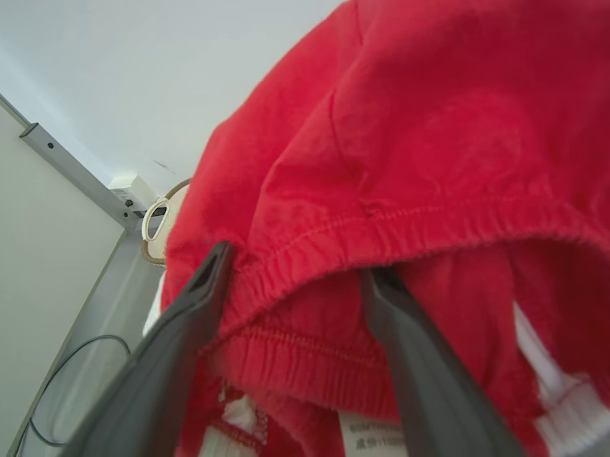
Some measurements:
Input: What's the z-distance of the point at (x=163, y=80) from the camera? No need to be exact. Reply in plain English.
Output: The range from the camera to the point at (x=163, y=80) is 48 centimeters.
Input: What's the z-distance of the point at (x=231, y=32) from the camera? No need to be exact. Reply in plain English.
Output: The range from the camera to the point at (x=231, y=32) is 42 centimeters.
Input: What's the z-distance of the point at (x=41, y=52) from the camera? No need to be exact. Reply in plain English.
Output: The range from the camera to the point at (x=41, y=52) is 48 centimeters.
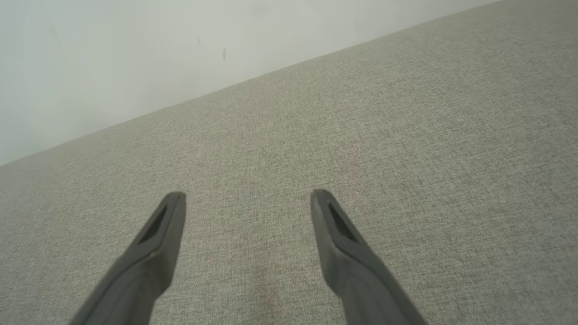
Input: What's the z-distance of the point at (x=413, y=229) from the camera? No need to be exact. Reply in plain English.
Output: The range from the camera to the point at (x=413, y=229) is 17 centimeters.
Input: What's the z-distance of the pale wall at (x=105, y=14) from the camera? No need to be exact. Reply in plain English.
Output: The range from the camera to the pale wall at (x=105, y=14) is 51 centimeters.
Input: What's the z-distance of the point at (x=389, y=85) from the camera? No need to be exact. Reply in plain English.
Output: The range from the camera to the point at (x=389, y=85) is 28 centimeters.
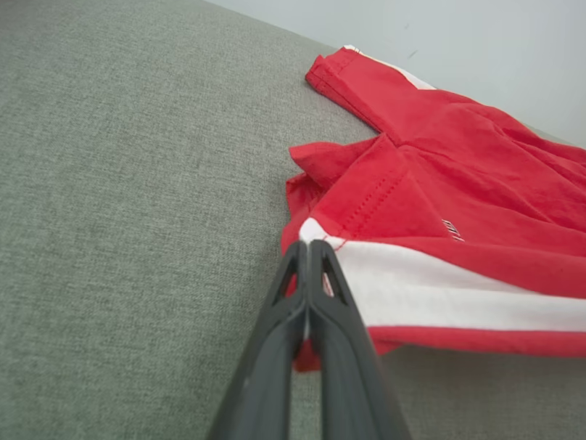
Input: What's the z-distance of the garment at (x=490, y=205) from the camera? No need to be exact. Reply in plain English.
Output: The range from the camera to the garment at (x=490, y=205) is 24 centimeters.
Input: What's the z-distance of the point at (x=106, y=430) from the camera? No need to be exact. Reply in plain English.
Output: The range from the camera to the point at (x=106, y=430) is 11 centimeters.
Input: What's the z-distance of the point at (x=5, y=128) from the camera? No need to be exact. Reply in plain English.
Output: The range from the camera to the point at (x=5, y=128) is 16 centimeters.
